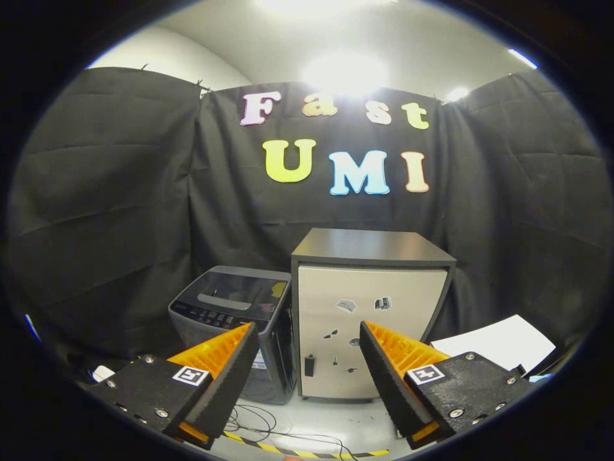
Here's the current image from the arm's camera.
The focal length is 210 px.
1. Let me know the depth of point (314, 308). (Unit: centimetres)
~51.4 cm
2. Between point (228, 317) and point (469, 137), what's closest to the camera?
Point (228, 317)
3. What's the range from the camera to the grey top-loading washing machine seen at (231, 320), in centimetres?
~53.8 cm
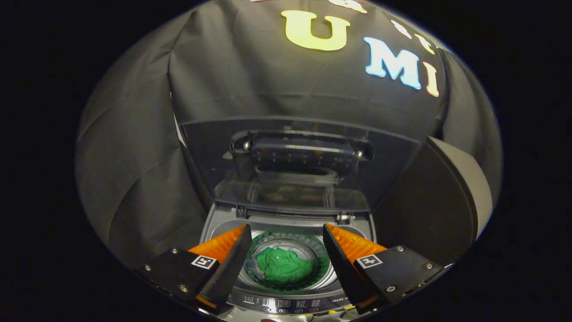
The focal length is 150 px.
4. Let me know the depth of the small top-loading washing machine seen at (286, 224). (Unit: centimetres)
~28.1 cm
5. Between point (299, 229) and point (282, 113), what's closest to the camera?
Point (299, 229)
6. What's the range from the camera to point (327, 65), in centimetres?
~47.7 cm
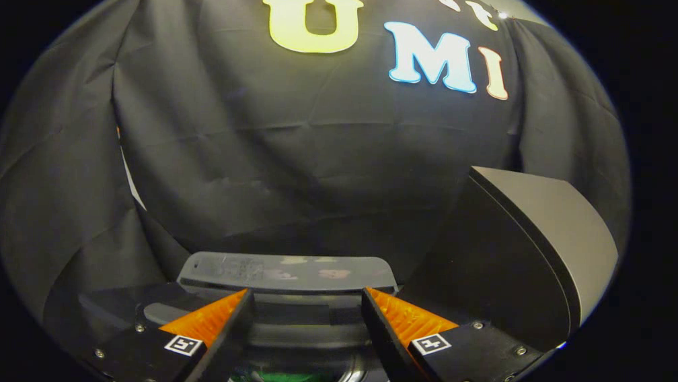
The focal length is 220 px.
7. Let me know the depth of point (420, 179). (Unit: centimetres)
~80.6 cm
8. Between point (253, 257) and point (386, 61), what's closest to the camera?
Point (253, 257)
9. What's the range from the camera to point (414, 219), in centimetres?
~89.4 cm
